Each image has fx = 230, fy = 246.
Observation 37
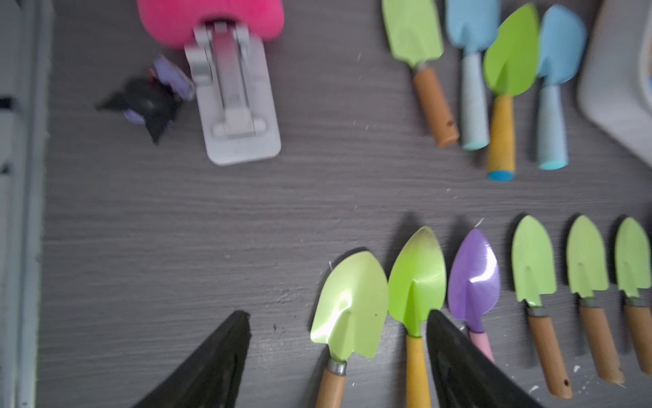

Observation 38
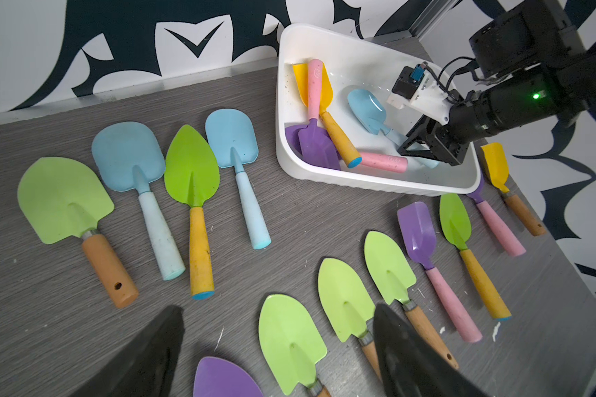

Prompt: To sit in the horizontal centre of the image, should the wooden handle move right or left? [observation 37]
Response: Left.

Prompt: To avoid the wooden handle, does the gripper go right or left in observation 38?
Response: Right.

